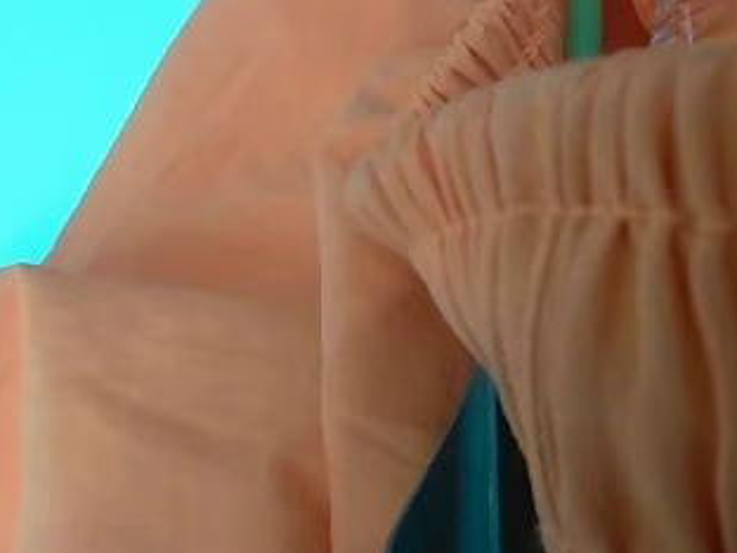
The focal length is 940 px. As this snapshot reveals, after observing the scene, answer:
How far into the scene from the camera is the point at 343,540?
8.4cm

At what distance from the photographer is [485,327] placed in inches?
2.57

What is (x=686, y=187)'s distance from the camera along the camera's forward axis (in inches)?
2.54

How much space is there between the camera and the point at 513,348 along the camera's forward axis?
63 millimetres

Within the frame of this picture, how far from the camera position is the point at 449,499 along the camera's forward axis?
0.225 feet

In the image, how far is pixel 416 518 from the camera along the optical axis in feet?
0.224

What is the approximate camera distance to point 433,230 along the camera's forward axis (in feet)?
0.227

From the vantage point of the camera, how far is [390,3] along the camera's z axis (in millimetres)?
131
